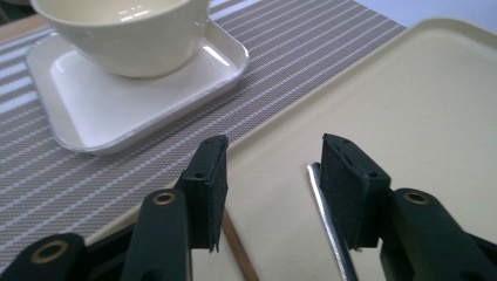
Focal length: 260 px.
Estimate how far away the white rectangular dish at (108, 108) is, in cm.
19.9
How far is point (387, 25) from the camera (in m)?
0.257
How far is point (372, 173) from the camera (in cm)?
7.4
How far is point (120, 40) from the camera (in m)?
0.156
